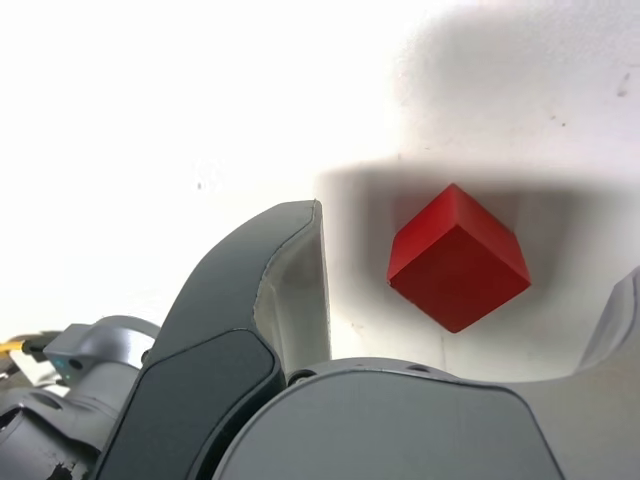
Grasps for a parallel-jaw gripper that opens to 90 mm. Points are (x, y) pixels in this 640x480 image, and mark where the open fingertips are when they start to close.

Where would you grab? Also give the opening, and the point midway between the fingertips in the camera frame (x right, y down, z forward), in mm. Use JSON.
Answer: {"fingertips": [[373, 279], [515, 170]], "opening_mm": 83, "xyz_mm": [55, -4, 179]}

